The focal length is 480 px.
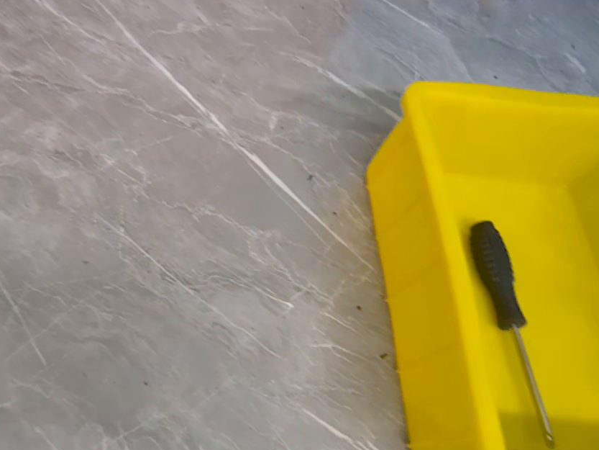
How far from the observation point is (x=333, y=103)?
1.505 feet

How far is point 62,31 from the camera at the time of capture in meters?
0.404

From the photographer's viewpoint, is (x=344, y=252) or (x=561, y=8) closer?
(x=344, y=252)

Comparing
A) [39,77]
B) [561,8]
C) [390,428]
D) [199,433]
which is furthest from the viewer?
[561,8]

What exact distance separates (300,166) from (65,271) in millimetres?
202

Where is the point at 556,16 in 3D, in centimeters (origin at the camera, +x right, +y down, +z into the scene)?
(23.4, -18.8, 61.5)

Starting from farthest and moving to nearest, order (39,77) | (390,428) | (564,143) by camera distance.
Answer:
(564,143) > (39,77) > (390,428)

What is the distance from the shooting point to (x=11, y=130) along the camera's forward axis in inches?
13.26

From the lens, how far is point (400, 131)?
1.252 ft

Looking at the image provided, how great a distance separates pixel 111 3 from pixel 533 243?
39.5cm

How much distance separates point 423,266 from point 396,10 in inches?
12.14

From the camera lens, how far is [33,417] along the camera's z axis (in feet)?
0.805

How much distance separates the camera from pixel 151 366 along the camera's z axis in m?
0.287

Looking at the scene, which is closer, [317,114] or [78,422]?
[78,422]

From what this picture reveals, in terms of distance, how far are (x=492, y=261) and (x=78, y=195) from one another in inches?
11.62

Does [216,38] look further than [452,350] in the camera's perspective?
Yes

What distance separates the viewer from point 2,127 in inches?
13.23

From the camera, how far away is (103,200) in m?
0.335

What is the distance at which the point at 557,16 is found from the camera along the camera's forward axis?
0.618 m

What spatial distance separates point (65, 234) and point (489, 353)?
29.6 centimetres

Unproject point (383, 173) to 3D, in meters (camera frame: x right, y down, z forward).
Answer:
(0.054, -0.033, 0.398)

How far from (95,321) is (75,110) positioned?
0.173 m

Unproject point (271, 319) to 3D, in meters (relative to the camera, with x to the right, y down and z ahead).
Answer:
(-0.020, 0.060, 0.334)
